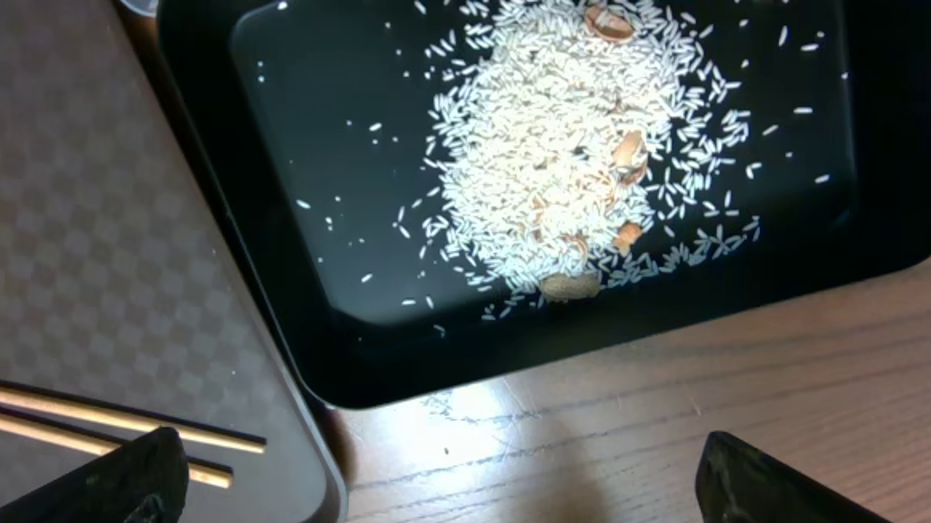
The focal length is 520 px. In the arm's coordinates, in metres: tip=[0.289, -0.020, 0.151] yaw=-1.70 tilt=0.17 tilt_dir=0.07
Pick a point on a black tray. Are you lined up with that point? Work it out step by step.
Black tray: at (853, 229)
Going straight down, the gripper lands at: (448, 269)
Gap right in the picture ≈ 0.186 m
Gap up in the picture ≈ 0.023 m
Picture right, in the arm's axes = (cos(yaw), sin(yaw)) = (cos(-1.70), sin(-1.70)) = (-0.129, -0.992)
Picture up, in the arm's axes = (-sin(yaw), cos(yaw)) = (0.992, -0.129)
Move = gap right × picture right + gap up × picture up = 0.186 × (-0.129, -0.992) + 0.023 × (0.992, -0.129) = (-0.001, -0.187) m
Target = tip + move = (0.289, -0.020) + (-0.001, -0.187) = (0.288, -0.207) m
Length of the move = √((-0.001)² + (-0.187)²) = 0.187 m
Lined up (within 0.02 m)? 0.187 ≥ 0.02, so no
